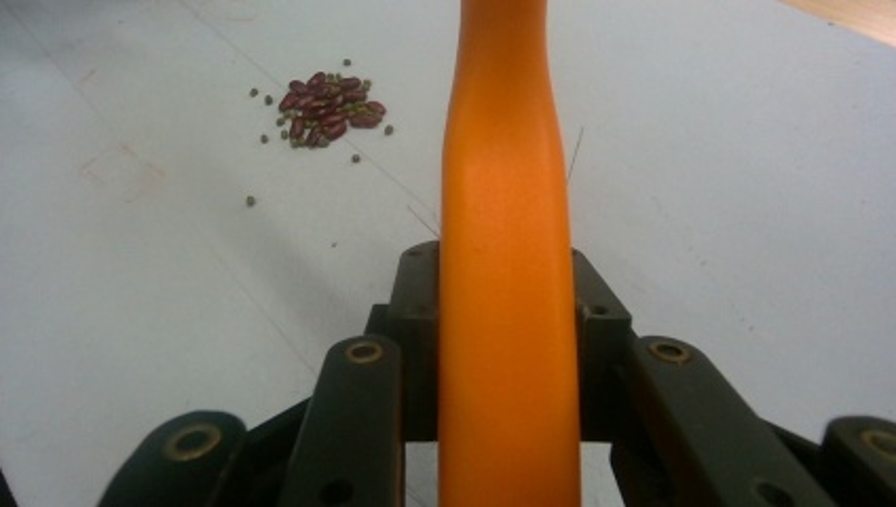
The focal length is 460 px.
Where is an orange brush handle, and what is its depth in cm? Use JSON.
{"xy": [508, 374], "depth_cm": 7.1}
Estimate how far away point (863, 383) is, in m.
0.188
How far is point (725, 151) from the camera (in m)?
0.253
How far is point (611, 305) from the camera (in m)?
0.079
